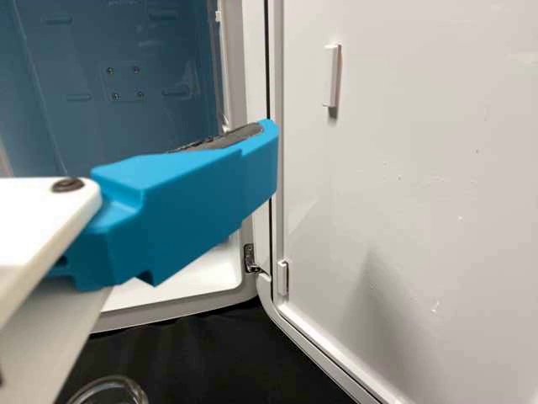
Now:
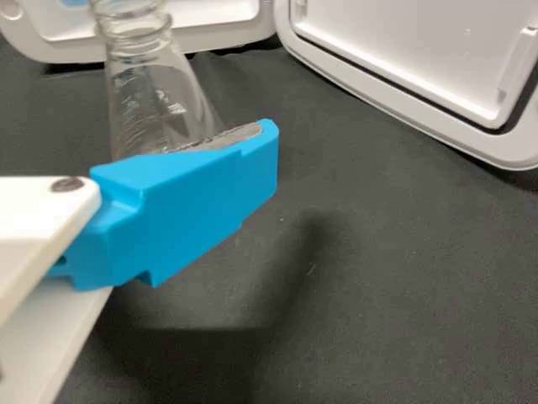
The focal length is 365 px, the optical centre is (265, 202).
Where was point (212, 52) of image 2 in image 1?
[193, 316]
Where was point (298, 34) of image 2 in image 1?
[280, 314]
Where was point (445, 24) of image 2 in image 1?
[428, 379]
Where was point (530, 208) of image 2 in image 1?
out of view
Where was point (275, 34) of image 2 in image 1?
[257, 294]
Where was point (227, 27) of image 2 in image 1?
[211, 295]
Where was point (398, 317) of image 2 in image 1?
out of view
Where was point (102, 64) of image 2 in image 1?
hidden
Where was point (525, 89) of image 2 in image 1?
out of view
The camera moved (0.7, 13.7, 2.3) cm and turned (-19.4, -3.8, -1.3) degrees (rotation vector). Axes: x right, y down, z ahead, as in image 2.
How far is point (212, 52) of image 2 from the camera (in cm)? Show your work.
In image 1: (193, 316)
Lens distortion: small
With the camera's turn undone = (193, 316) rotated by (19.4, 3.8, 1.3) degrees = (220, 187)
Parallax in y = 187 - 52 = 135 px
Pixels from centre = 187 - 202 = -15 px
Depth = (focal length * move down - pixels from centre * move ahead) / parallax = (365 * 13.7 - (-15) * 2.3) / 135 = (5000.5 - (-34.5)) / 135 = 5035 / 135 = 37.3 cm
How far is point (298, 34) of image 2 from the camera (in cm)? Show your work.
In image 1: (280, 314)
Lens distortion: small
With the camera's turn undone = (280, 314) rotated by (19.4, 3.8, 1.3) degrees = (302, 188)
Parallax in y = 188 - 34 = 154 px
Pixels from centre = 188 - 202 = -14 px
Depth = (focal length * move down - pixels from centre * move ahead) / parallax = (365 * 13.7 - (-14) * 2.3) / 154 = (5000.5 - (-32.2)) / 154 = 5032.7 / 154 = 32.7 cm
